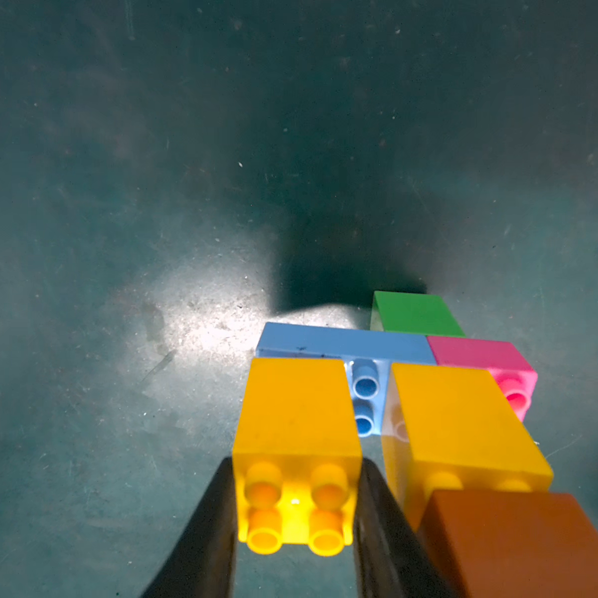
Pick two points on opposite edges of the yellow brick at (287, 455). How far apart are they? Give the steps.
Real span ≈ 3.1 cm
Opposite edges: (232, 454), (361, 458)
Apparent span = √((361 - 232)² + (458 - 454)²) = 129 px
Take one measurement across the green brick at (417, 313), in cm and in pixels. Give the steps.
Real span ≈ 3.3 cm
Opposite edges: (372, 309), (453, 317)
Apparent span = √((453 - 372)² + (317 - 309)²) = 81 px
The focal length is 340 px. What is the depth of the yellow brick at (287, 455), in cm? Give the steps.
Depth = focal length × real span / apparent span = 340 × 3.1 / 129 = 8.2 cm
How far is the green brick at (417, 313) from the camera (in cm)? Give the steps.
Depth = focal length × real span / apparent span = 340 × 3.3 / 81 = 13.9 cm
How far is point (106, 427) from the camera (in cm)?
18.2
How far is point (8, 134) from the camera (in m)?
0.13
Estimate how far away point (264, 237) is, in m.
0.15
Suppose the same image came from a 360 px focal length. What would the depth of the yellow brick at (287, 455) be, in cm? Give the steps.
Depth = focal length × real span / apparent span = 360 × 3.1 / 129 = 8.7 cm
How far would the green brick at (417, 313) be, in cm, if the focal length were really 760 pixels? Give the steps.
Depth = focal length × real span / apparent span = 760 × 3.3 / 81 = 31.0 cm
